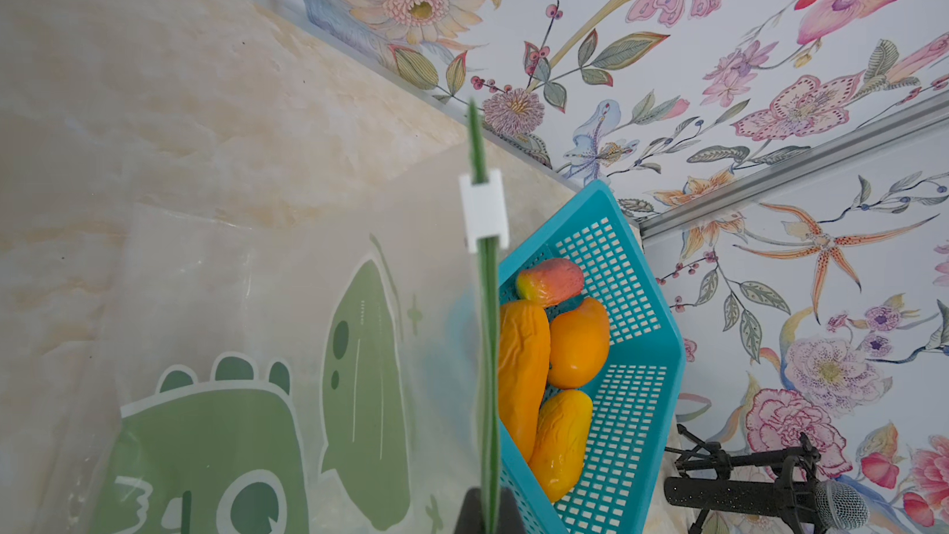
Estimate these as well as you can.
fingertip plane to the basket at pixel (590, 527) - 18 centimetres
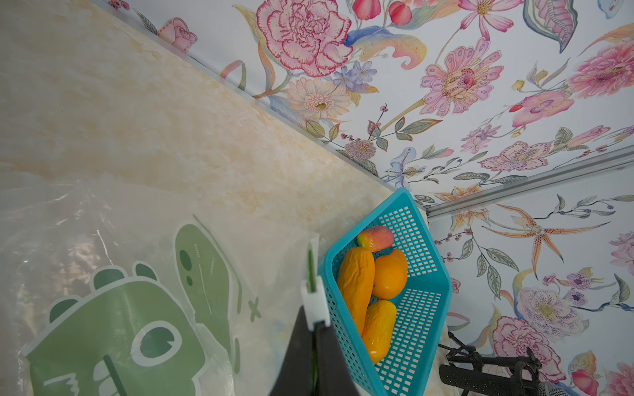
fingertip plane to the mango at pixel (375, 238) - 34 centimetres
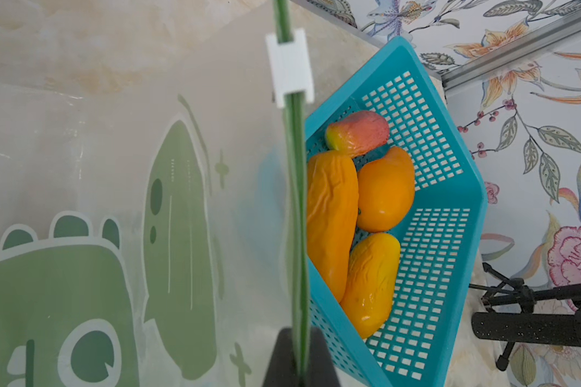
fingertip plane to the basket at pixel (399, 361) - 18 centimetres
